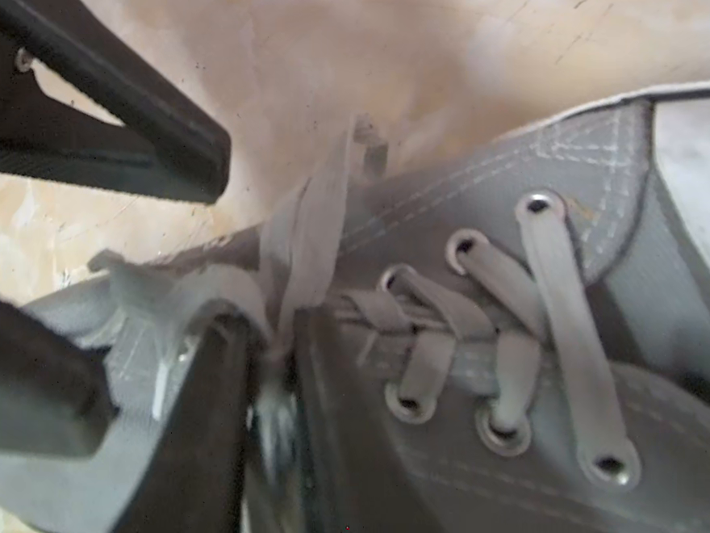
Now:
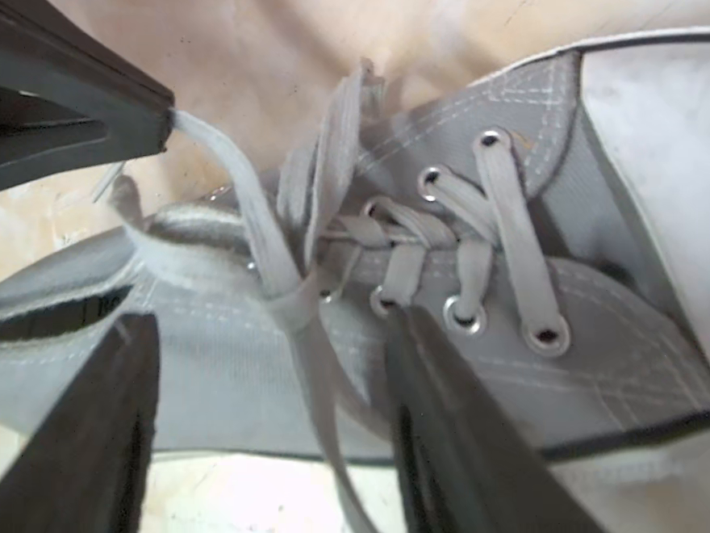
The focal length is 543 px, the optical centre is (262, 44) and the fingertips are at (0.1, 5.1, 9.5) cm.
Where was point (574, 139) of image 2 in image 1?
[645, 212]
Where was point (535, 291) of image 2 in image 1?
[595, 405]
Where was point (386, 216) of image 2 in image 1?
[408, 292]
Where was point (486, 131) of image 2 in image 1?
[534, 194]
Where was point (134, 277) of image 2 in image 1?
[112, 338]
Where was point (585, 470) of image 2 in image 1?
out of view
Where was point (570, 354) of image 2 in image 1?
[639, 494]
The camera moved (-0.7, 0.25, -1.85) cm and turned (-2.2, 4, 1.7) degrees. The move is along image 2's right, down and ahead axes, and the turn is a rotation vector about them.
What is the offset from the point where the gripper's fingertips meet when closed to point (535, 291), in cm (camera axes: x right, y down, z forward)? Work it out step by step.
Match in image 1: (595, 405)
Lens distortion: small
Corrected for the turn = (595, 405) rotated by (2.2, -4, -1.7) degrees = (547, 354)
Parallax in y = 354 - 291 = 63 px
Pixels from centre = 354 - 44 = 310 px
Depth = (focal length · move down - pixels from centre · move ahead) / parallax = (543 · 0.25 - 310 · (-1.85)) / 63 = (135.75 - (-573.5)) / 63 = 709.25 / 63 = 11.3 cm
Right of the camera ≈ 5.7 cm
Down from the camera ≈ 4.8 cm
From the fingertips = (right, down, depth) - fingertips = (5.7, 4.8, 11.3) - (0.1, 5.1, 9.5) = (5.6, -0.3, 1.8) cm
Between the fingers? no
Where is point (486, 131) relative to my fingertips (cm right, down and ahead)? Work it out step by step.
Match in image 1: (534, 194)
Lens distortion: small, but non-square pixels can throw off triangulation
Depth by eye ≈ 13.6 cm
Right of the camera ≈ 5.6 cm
Down from the camera ≈ 2.0 cm
From the fingertips = (right, down, depth) - fingertips = (5.6, 2.0, 13.6) - (0.1, 5.1, 9.5) = (5.5, -3.1, 4.1) cm
Between the fingers? no
